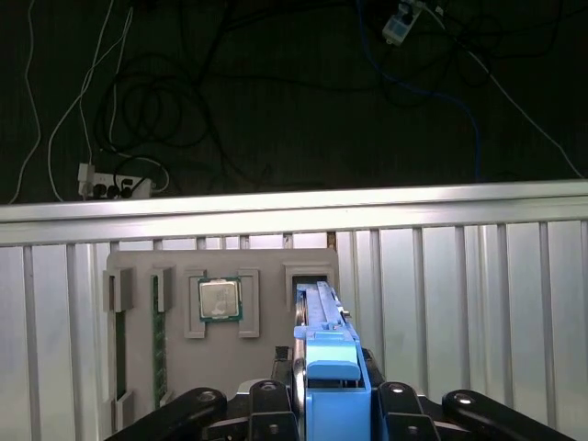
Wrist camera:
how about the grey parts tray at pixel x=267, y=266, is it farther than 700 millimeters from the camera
no
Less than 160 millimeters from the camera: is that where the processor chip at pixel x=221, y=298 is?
no
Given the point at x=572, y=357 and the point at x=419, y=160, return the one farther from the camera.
the point at x=419, y=160
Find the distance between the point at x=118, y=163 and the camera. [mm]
approximately 1152 millimeters
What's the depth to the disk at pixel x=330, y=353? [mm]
approximately 121 millimeters
